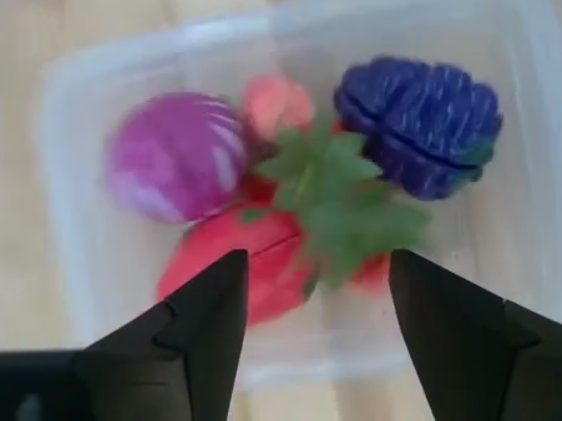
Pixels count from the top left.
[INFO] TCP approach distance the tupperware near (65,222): 0.081m
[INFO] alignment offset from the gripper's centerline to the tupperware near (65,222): left by 0.117m; down by 0.021m
